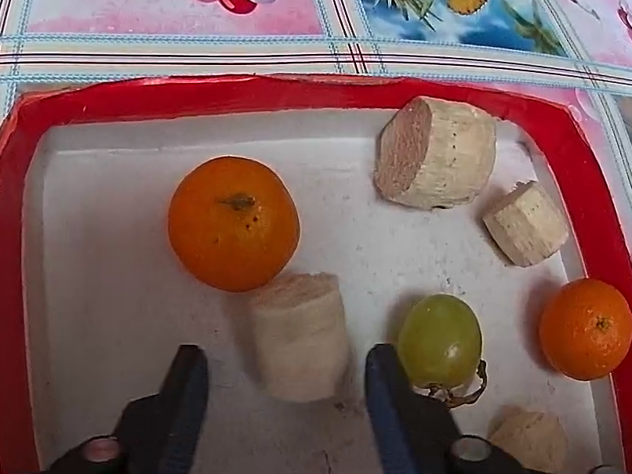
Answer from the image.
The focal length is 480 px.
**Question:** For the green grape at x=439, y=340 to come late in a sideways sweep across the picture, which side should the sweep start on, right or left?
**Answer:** Left

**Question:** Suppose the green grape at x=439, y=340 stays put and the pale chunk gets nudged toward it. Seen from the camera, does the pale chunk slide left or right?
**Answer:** Right

